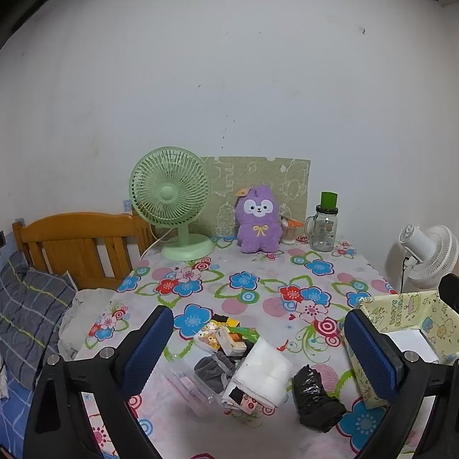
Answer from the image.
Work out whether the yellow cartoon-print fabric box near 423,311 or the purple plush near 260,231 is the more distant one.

the purple plush

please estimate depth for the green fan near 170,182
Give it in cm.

47.4cm

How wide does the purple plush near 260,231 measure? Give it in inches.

4.9in

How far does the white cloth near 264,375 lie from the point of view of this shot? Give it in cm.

24.7cm

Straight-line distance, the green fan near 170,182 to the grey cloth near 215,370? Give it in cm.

41.6cm

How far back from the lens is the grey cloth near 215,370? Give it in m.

0.263m

